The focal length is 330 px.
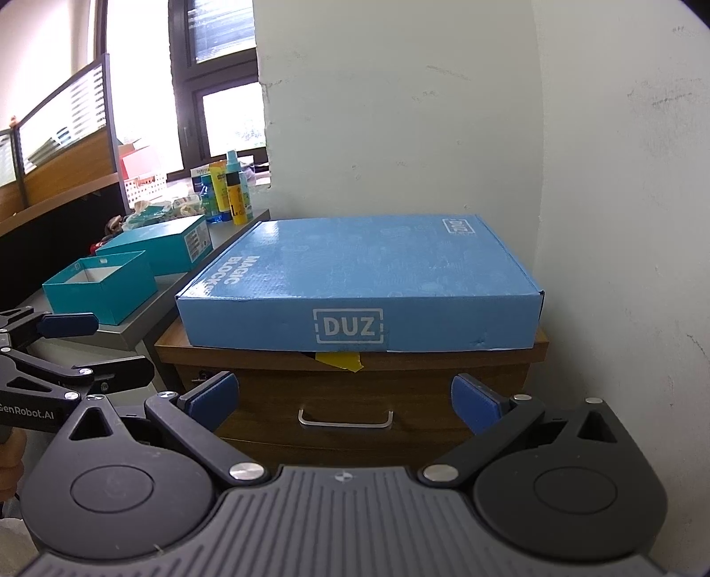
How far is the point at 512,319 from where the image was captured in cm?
25.3

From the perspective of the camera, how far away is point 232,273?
1.070ft

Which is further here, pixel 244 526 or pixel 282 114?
pixel 282 114

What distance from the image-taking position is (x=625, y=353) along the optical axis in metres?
0.325

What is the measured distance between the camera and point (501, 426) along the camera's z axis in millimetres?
71

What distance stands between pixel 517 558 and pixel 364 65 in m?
0.694

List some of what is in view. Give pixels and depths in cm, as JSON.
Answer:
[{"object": "blue DUZ box", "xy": [364, 275], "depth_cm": 29.4}, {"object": "wooden drawer cabinet", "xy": [426, 400], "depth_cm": 32.5}]

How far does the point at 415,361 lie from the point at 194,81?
1.785 metres

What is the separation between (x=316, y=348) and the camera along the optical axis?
0.950 ft

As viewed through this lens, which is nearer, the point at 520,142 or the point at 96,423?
the point at 96,423

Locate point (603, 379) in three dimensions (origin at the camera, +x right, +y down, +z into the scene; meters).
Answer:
(0.384, 0.122, 0.374)

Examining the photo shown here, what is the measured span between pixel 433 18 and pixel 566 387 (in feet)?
2.431

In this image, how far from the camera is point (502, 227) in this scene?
2.090 ft

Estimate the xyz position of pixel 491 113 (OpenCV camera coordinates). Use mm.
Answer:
(283, -359, 529)

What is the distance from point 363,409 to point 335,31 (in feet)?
2.172

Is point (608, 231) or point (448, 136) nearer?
point (608, 231)

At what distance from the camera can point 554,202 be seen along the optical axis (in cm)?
53.4

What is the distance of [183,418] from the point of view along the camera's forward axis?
0.242 ft
